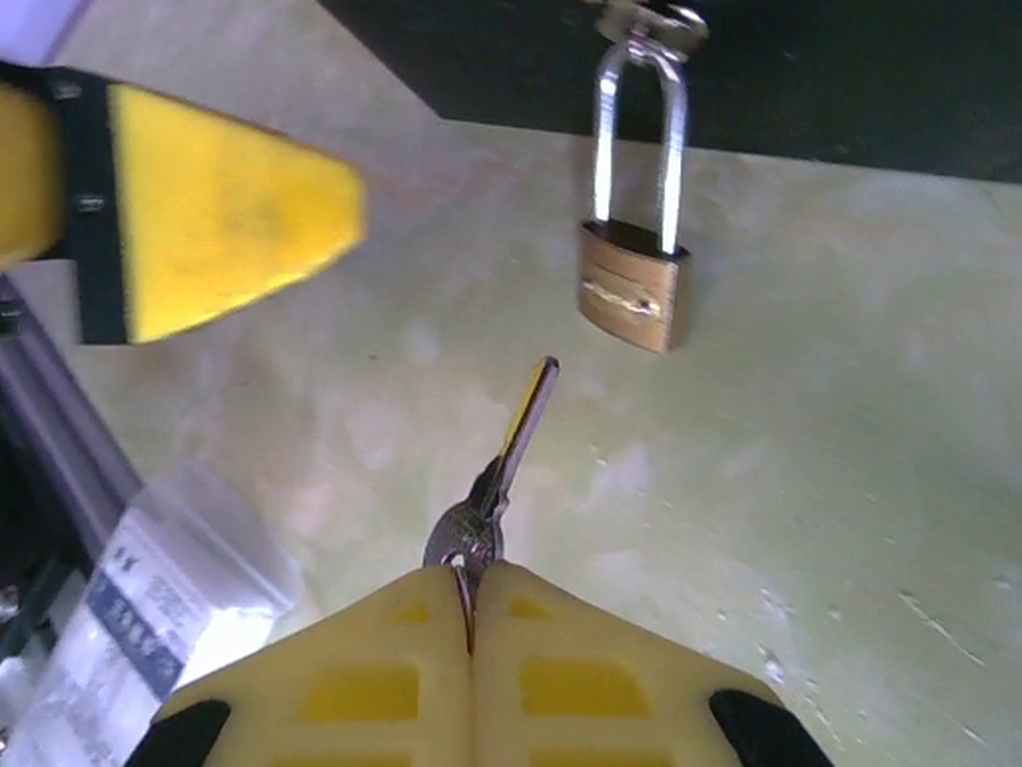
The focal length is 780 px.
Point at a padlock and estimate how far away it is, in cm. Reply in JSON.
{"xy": [633, 272], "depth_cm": 18.7}
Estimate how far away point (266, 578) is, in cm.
24.3
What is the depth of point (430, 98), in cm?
26.8
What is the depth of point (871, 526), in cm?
15.9
